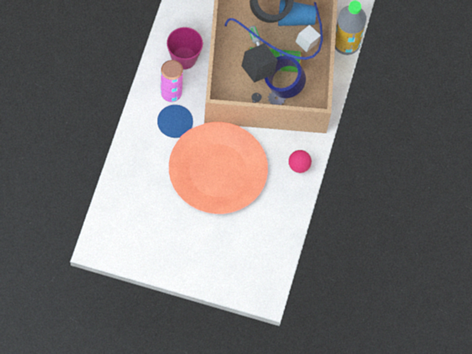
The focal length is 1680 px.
Distance of the coaster at pixel (175, 121) relative to the cup at pixel (298, 15)?

0.41 m

how far away is the coaster at pixel (175, 121) from the camera in this shot

4.09 m

How far into the scene is the cup at pixel (298, 15), counting from the camera?

4.15 m

